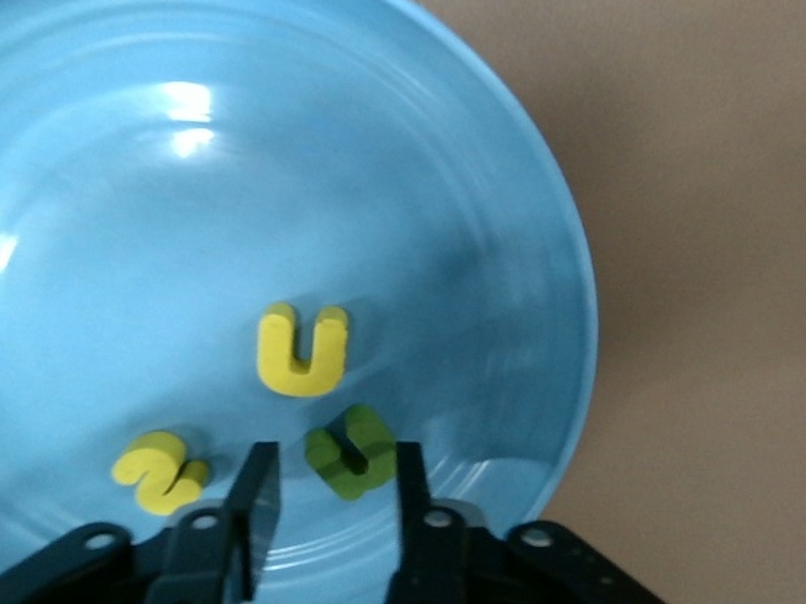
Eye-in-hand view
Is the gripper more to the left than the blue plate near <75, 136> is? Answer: no
